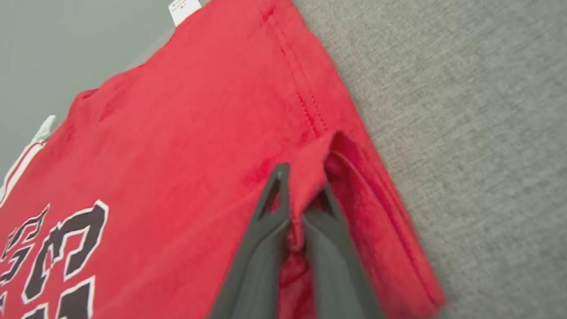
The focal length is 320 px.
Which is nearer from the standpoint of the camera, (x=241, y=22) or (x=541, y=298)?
(x=541, y=298)

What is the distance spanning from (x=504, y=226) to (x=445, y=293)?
2.2cm

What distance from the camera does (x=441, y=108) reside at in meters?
0.097

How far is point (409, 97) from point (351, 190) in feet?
0.127

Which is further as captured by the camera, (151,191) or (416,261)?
(151,191)

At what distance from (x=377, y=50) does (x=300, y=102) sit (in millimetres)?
36

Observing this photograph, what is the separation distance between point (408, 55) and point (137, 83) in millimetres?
183

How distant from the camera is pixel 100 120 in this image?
0.223m

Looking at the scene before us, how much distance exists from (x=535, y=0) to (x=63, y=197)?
0.861ft

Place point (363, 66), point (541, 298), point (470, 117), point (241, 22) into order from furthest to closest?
1. point (241, 22)
2. point (363, 66)
3. point (470, 117)
4. point (541, 298)

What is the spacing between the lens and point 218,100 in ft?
0.502

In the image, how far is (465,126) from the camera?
0.298 feet

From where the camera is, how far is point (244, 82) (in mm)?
148

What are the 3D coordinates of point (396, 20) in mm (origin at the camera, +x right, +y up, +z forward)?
(45, 55, 122)

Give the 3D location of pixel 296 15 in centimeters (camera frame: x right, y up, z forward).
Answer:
(0.7, 7.0, 15.0)

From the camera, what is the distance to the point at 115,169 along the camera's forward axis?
180 mm

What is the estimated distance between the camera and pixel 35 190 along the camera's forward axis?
0.823 feet

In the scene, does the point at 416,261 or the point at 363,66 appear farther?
the point at 363,66

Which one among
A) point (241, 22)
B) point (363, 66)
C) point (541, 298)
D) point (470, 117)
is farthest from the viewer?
point (241, 22)

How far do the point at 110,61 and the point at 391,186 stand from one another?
61.4 centimetres

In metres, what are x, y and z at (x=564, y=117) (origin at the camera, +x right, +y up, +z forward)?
(0.072, 0.011, 0.078)

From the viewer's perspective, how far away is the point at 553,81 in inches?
3.26

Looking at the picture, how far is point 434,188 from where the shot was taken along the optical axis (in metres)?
0.089
